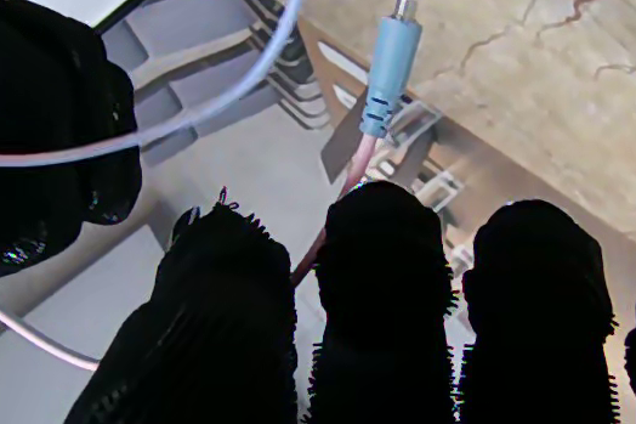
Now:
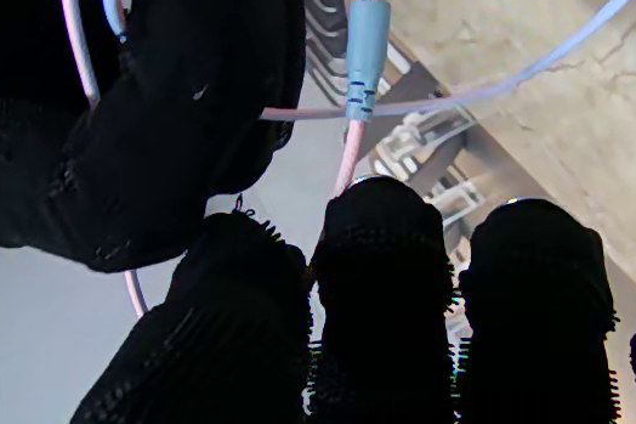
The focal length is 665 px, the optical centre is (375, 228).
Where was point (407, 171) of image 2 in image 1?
[385, 174]
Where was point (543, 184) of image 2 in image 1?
[512, 157]
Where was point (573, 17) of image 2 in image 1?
out of view
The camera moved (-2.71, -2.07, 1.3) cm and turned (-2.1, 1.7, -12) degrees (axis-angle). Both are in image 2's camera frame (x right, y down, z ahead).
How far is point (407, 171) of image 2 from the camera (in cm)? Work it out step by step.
Same point in image 1: (385, 174)
Lens distortion: small
With the camera's turn undone = (385, 174) rotated by (2.1, -1.7, 12) degrees = (379, 151)
Disparity in x = 379 - 407 = -28 px
Pixels from centre = 379 - 375 = 4 px
Depth = (focal length * move right - pixels from centre * move ahead) / disparity = (665 * (-2.71) - 4 * 1.3) / (-28) = (-1802.15 - 5.2) / (-28) = -1807.35 / (-28) = 64.5 cm
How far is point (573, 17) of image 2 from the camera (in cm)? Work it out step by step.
Same point in image 1: out of view, so can't triangulate
Depth by eye ~ 36.6 cm
